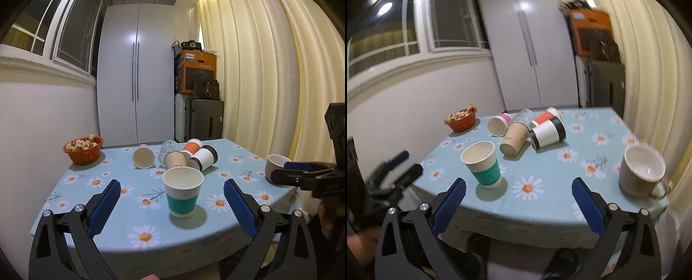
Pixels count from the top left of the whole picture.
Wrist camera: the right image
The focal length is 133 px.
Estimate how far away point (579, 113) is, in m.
0.51
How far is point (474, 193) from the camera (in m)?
0.28
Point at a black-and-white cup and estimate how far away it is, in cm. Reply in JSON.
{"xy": [547, 132], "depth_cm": 34.3}
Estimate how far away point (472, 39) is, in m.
1.12
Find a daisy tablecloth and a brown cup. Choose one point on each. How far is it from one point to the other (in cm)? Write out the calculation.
Daisy tablecloth: pixel (552, 189), depth ≈ 25.1 cm
Brown cup: pixel (516, 139), depth ≈ 35.2 cm
Difference across the image ≈ 12.9 cm
Depth difference = 35.2 − 25.1 = 10.1 cm
Straight-line distance = √(difference across the image² + depth difference²) = √(12.9² + 10.1²) = 16.4 cm
